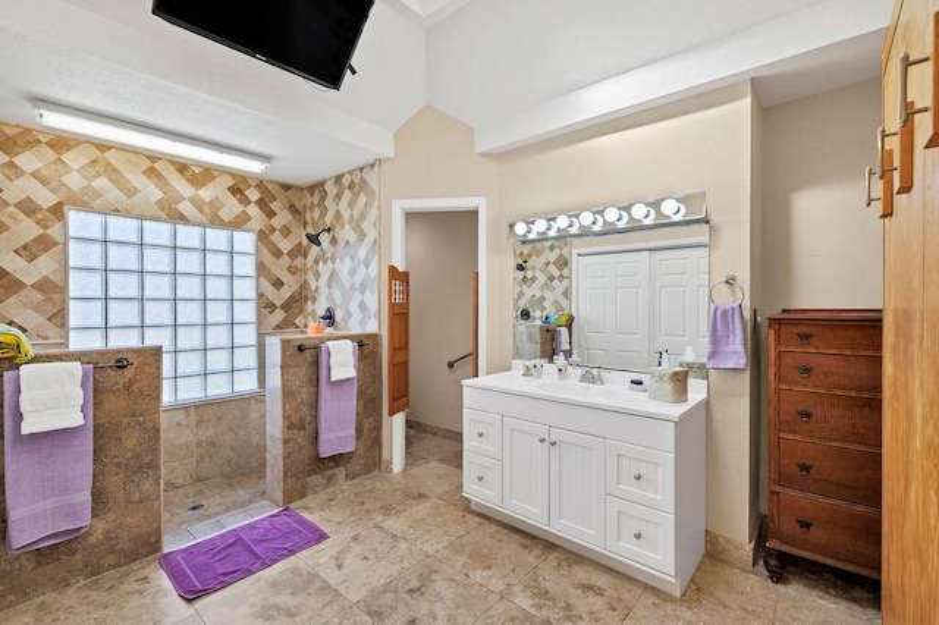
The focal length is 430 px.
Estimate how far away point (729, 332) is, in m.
2.28
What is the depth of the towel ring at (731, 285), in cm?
230.9
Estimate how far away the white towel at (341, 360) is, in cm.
320.1
